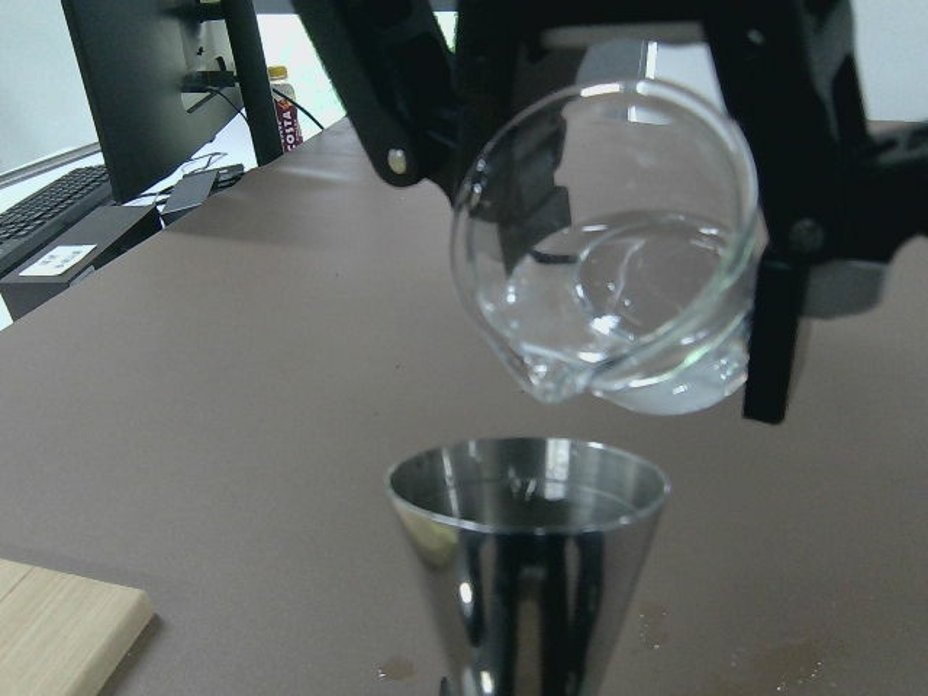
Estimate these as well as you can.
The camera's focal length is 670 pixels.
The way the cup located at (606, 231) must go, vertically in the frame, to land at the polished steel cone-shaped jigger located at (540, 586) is down.
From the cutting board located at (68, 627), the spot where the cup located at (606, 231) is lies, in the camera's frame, 7.9 in right, 5.6 in up and 7.2 in back.
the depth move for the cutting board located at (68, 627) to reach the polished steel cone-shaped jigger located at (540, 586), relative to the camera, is closer
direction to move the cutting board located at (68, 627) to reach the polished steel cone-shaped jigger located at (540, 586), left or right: right
